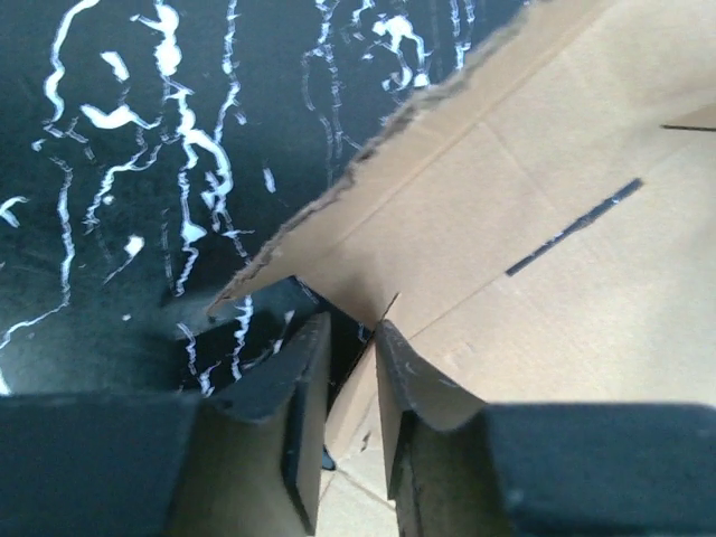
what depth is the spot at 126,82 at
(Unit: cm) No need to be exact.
The estimated depth of the spot at 126,82 from the camera is 16cm.
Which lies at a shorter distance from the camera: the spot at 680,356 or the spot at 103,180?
The nearer to the camera, of the spot at 680,356 and the spot at 103,180, is the spot at 103,180.
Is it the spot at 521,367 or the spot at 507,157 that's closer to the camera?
Of the spot at 521,367 and the spot at 507,157, the lower depth value goes to the spot at 507,157.
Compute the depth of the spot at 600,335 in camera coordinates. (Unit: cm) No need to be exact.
The spot at 600,335 appears at a camera distance of 19cm.
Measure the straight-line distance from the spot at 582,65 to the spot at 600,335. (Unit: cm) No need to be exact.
The estimated distance from the spot at 600,335 to the spot at 582,65 is 11cm.
